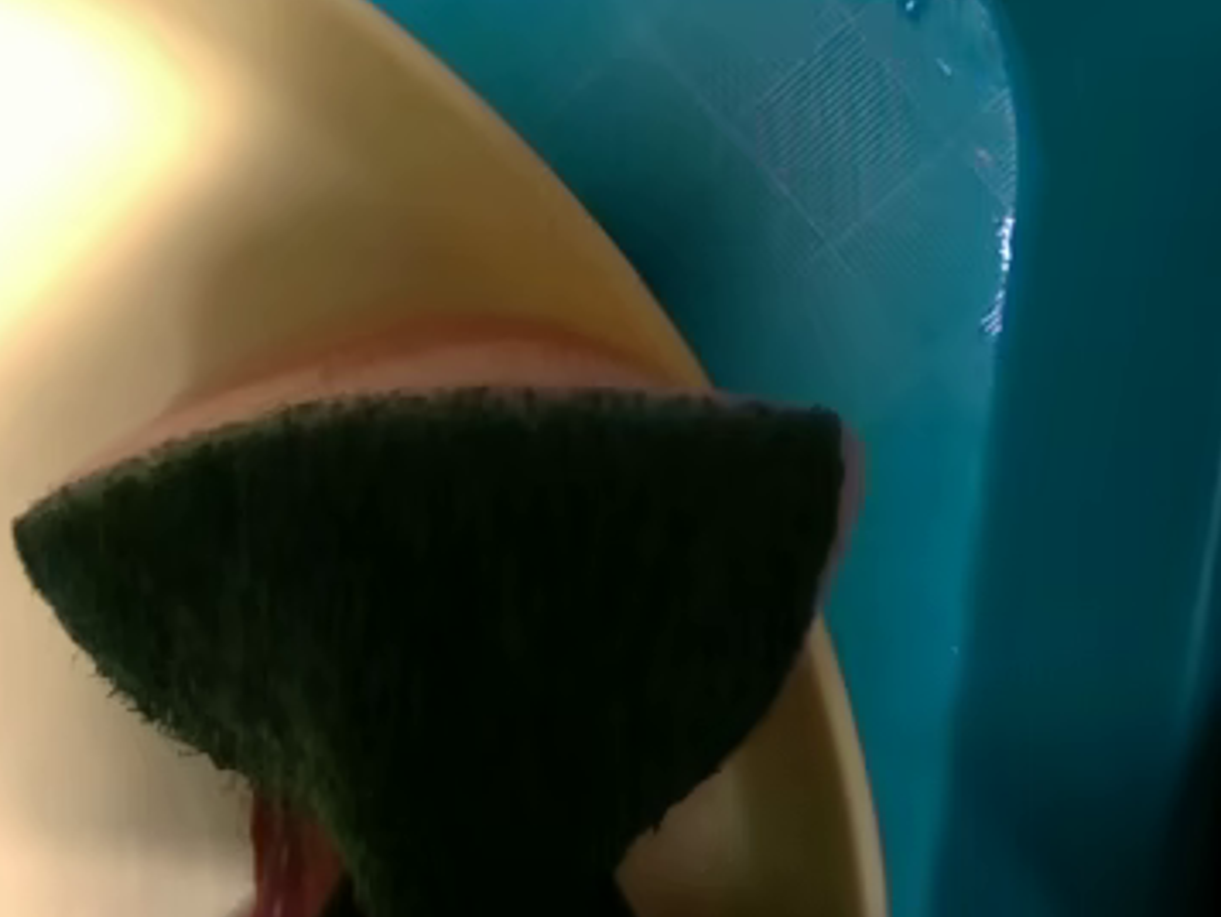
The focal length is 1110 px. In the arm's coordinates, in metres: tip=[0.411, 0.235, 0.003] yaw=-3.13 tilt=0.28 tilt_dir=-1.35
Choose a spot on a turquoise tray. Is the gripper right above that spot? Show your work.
Turquoise tray: at (911, 76)
Spot straight below the gripper: (475, 819)
Error right in the image ≈ 0.035 m
Error up in the image ≈ 0.066 m
Image right, in the arm's axes = (cos(yaw), sin(yaw)) = (cos(-3.13), sin(-3.13)) = (-1.000, -0.012)
Image up, in the arm's axes = (-sin(yaw), cos(yaw)) = (0.012, -1.000)
Move = error right × image right + error up × image up = 0.035 × (-1.000, -0.012) + 0.066 × (0.012, -1.000) = (-0.034, -0.066) m
Goal = tip + move = (0.411, 0.235) + (-0.034, -0.066) = (0.377, 0.169) m
Length of the move = √((-0.034)² + (-0.066)²) = 0.074 m
Lined up (within 0.02 m)? 0.074 ≥ 0.02, so no
